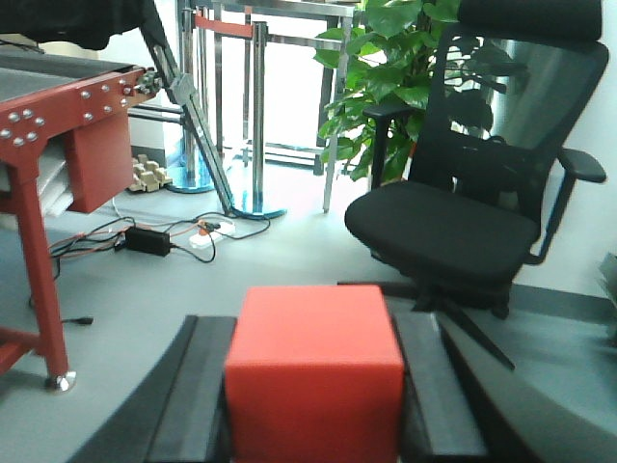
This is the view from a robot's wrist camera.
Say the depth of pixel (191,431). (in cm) 8.0 cm.
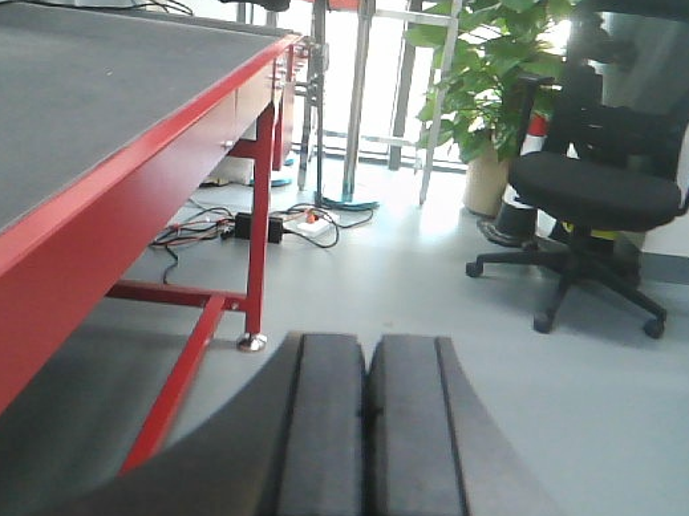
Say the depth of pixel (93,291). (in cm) 50.6 cm.
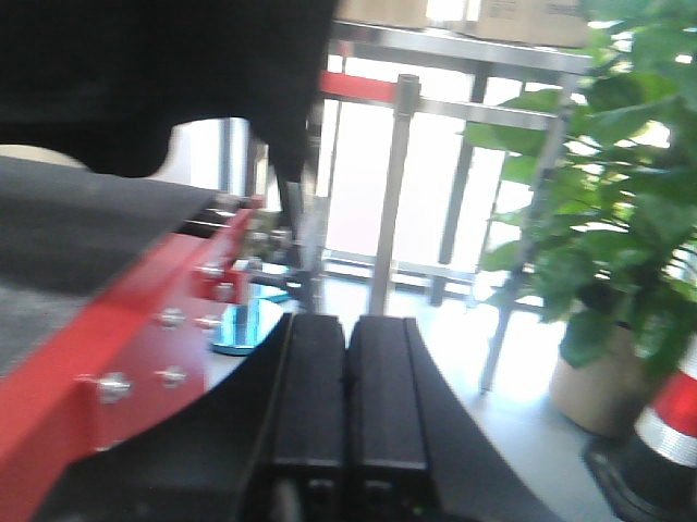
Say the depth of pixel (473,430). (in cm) 8.6 cm.
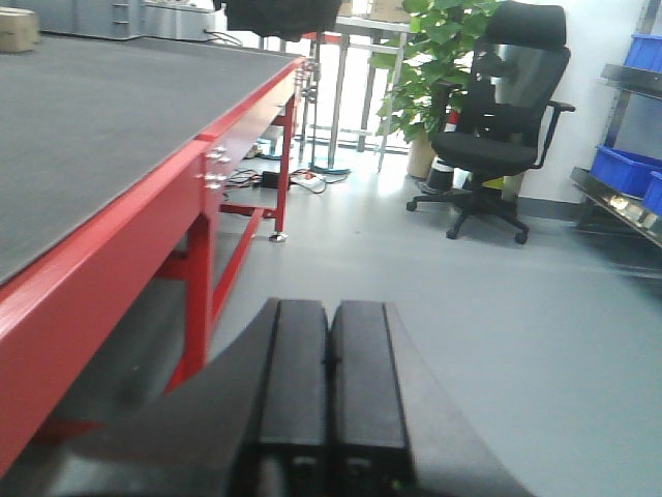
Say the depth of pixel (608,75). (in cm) 271.0 cm.
